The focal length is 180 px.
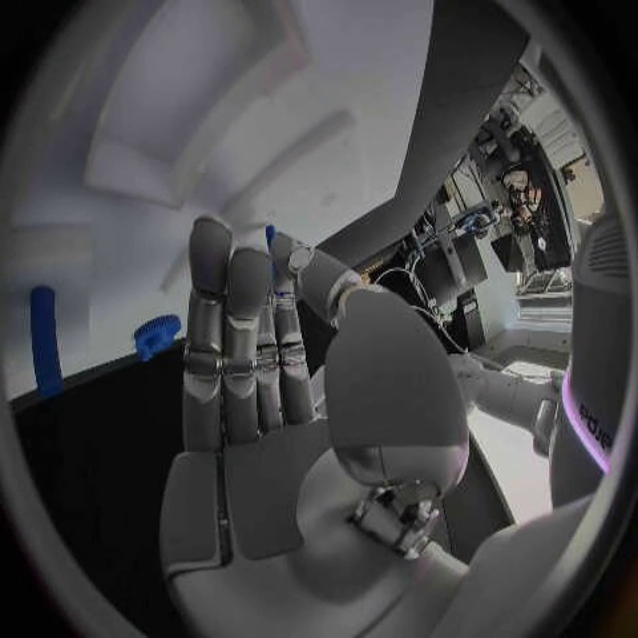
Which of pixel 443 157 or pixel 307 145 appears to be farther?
pixel 443 157

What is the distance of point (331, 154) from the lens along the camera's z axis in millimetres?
96

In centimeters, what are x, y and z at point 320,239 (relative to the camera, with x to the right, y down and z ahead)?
(0.9, -8.6, 23.5)

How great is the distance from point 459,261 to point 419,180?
113.3 centimetres

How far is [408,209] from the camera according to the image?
0.984 feet

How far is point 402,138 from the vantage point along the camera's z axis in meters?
0.104

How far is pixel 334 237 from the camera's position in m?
0.261

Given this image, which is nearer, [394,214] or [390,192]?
[390,192]

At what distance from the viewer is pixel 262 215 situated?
11.8 centimetres

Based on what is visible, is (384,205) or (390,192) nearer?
(390,192)

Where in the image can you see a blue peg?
[48,340]

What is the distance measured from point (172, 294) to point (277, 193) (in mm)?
125

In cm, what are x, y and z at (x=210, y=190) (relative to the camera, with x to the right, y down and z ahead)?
(-5.5, -5.4, 7.6)

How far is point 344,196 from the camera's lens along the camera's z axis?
0.506ft

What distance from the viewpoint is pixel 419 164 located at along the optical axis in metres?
0.155

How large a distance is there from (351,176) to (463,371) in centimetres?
41.3

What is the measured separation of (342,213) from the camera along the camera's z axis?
188 millimetres

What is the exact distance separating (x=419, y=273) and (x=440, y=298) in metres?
0.217
